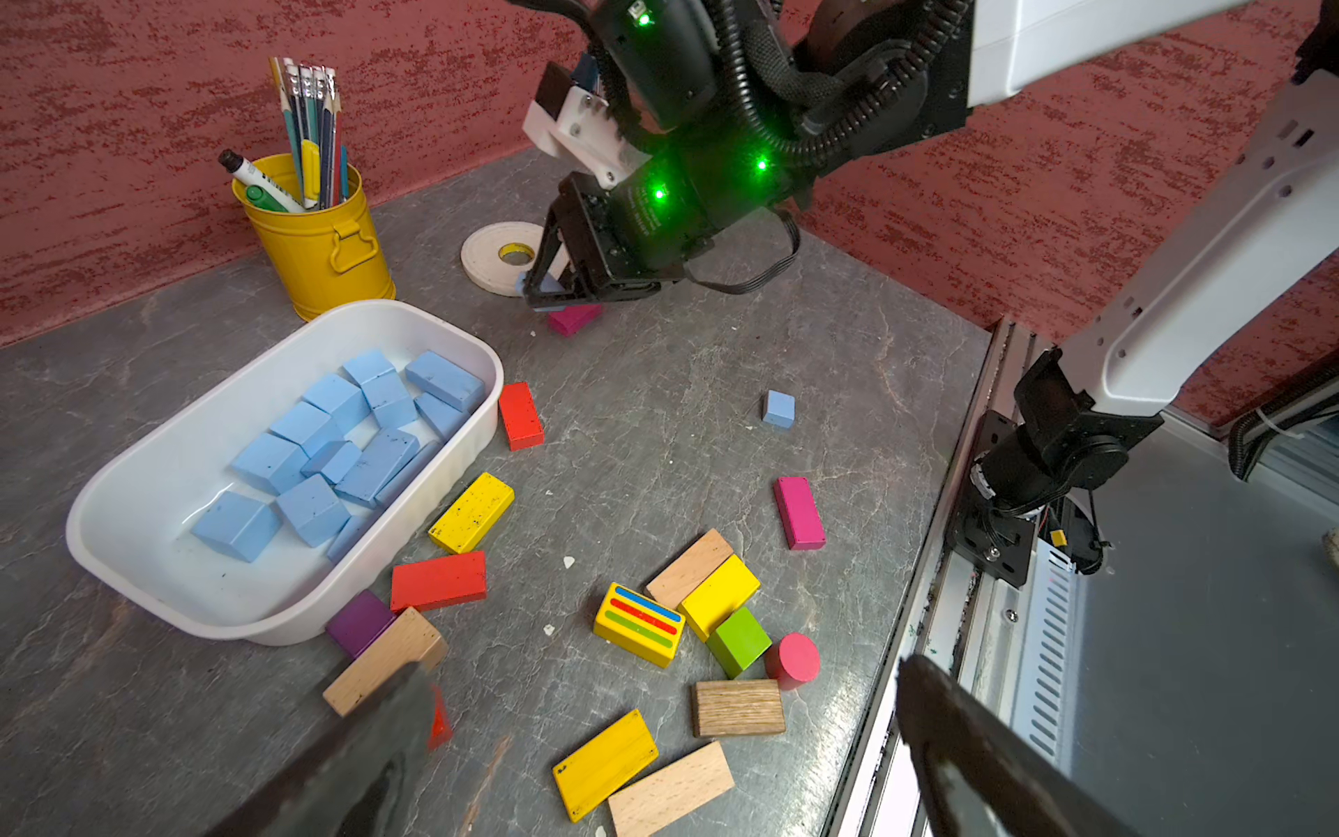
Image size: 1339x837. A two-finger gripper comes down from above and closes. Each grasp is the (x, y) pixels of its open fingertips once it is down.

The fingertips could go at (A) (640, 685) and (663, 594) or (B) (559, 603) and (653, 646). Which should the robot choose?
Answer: A

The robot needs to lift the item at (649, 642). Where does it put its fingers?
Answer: [[585, 610], [688, 649]]

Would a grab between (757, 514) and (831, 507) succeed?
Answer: Yes

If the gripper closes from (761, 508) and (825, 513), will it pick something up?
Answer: Yes

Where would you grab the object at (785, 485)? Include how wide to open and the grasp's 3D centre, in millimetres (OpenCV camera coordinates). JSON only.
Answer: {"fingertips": [[792, 472], [803, 567]], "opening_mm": 89, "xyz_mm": [119, 86, 422]}

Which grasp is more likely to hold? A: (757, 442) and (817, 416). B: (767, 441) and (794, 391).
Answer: B

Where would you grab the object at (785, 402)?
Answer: [[752, 407], [799, 417]]

